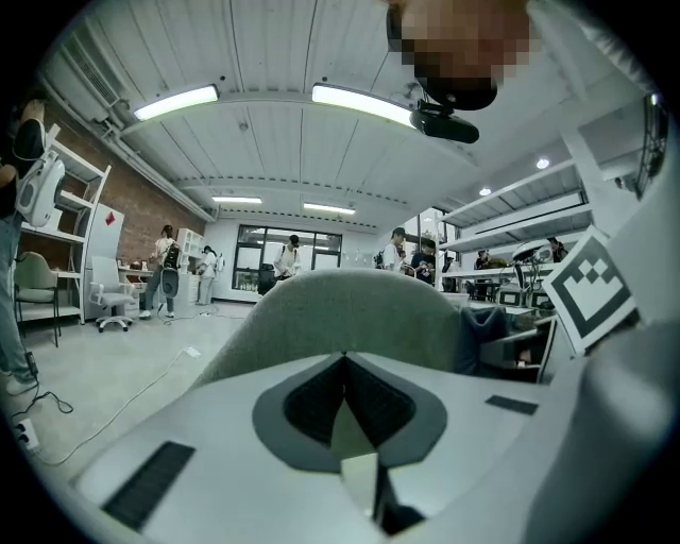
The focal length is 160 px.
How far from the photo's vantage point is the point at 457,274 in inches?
71.33

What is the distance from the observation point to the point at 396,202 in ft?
12.132

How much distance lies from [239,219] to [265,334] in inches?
218.49

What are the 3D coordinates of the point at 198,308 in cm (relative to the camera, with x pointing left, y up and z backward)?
(324.1, -80.1, -289.8)

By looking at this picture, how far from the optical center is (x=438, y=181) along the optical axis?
8.563 feet

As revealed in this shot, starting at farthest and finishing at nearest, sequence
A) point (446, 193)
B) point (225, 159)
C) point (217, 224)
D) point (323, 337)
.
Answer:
point (217, 224), point (446, 193), point (225, 159), point (323, 337)

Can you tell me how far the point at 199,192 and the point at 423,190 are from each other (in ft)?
18.048

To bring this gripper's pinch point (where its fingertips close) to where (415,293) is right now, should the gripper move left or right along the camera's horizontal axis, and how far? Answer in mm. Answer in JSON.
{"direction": "right", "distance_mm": 99}

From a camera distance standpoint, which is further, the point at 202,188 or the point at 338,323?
the point at 202,188

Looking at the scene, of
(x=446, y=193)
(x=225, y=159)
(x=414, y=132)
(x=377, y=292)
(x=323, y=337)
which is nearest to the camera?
(x=323, y=337)

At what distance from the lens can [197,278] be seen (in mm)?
3394

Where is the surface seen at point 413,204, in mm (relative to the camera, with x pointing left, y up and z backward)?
(-1851, 1741, -3621)

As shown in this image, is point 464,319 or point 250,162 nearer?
point 464,319

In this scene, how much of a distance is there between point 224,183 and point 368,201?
3302mm

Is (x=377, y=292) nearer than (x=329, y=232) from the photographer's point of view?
Yes

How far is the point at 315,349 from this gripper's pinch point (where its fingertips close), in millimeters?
75

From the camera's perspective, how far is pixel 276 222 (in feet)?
15.442

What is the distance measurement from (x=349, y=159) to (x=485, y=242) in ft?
8.083

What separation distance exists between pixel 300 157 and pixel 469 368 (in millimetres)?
3223

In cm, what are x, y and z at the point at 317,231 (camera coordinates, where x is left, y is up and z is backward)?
(73.9, 137.5, -501.3)

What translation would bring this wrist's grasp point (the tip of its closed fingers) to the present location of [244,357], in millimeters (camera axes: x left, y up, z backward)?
(102, -30, -24)

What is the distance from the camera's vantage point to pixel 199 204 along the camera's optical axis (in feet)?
11.955

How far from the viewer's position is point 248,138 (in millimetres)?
1844

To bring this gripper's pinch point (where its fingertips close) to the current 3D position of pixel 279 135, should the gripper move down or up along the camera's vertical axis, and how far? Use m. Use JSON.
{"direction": "up", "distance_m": 2.133}

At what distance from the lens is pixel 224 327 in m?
2.094

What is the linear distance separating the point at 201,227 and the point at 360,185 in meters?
4.913

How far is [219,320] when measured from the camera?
2416mm
